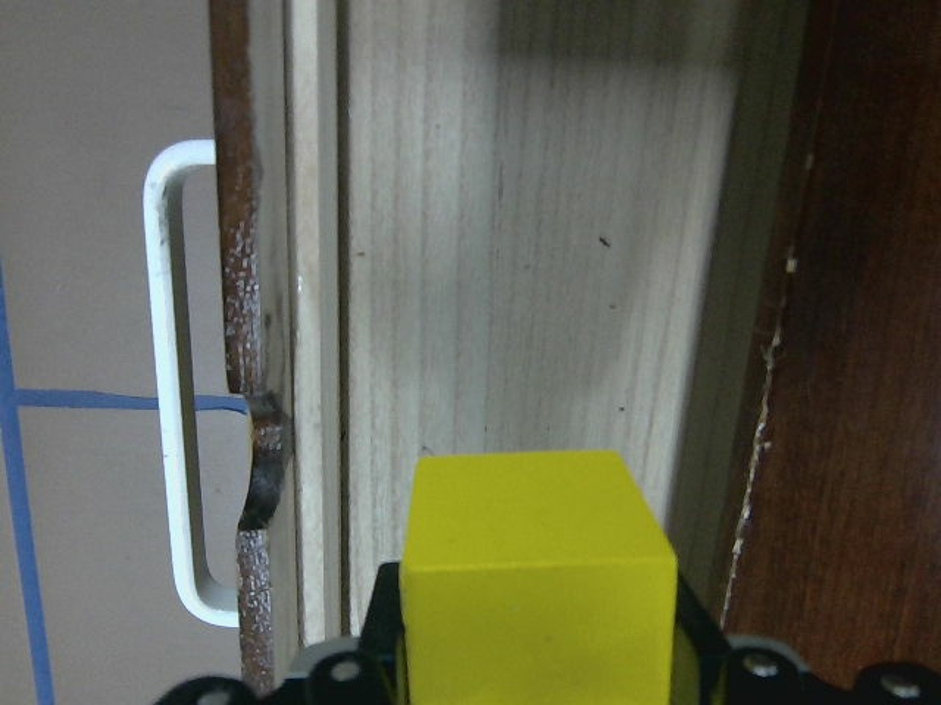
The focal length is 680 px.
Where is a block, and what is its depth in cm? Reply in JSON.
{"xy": [537, 580], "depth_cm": 12.1}
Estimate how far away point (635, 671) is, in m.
0.126
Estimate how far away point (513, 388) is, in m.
0.259
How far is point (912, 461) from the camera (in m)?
0.181
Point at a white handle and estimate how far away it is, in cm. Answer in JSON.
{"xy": [210, 601], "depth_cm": 24.4}
